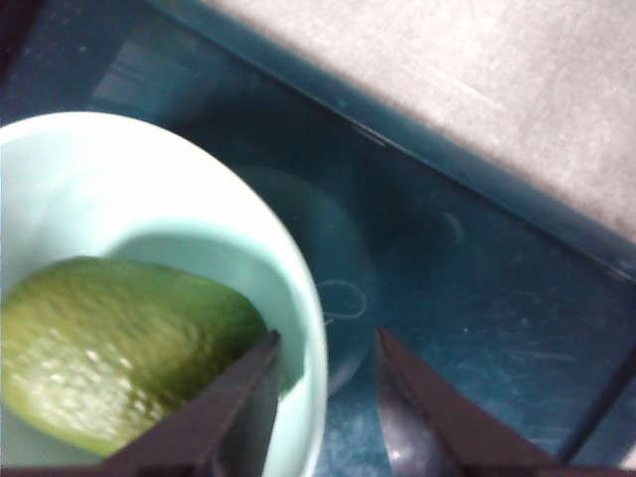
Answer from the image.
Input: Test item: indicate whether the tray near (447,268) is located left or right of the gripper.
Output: Right, judging by the image.
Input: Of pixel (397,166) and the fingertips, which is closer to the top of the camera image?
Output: Pixel (397,166) is closer to the top edge than the fingertips.
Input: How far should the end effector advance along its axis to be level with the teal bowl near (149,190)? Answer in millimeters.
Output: The teal bowl near (149,190) is 25 millimeters ahead.
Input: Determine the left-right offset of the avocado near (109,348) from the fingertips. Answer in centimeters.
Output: Around 5.4 centimeters to the left.
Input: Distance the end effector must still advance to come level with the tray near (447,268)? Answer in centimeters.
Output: About 2.9 centimeters, forward only.
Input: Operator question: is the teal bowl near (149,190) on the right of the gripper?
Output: Nope.
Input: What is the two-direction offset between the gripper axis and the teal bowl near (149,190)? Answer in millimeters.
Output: It's 53 millimeters to the left and 37 millimeters up.
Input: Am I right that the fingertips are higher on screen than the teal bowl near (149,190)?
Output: Nope.
